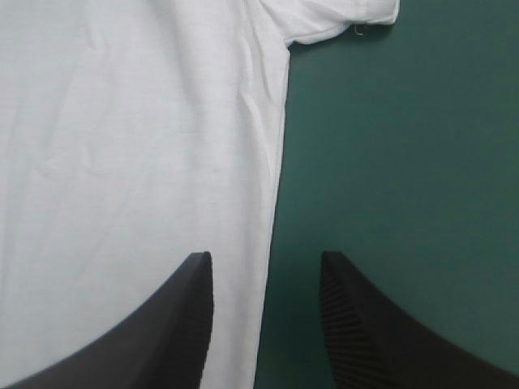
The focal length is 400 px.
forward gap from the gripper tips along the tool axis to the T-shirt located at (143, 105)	12.2 cm
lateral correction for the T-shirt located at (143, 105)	left
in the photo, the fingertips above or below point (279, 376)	above
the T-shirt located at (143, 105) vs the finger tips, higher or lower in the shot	higher
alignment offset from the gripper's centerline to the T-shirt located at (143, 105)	left: 6.7 cm, up: 3.0 cm
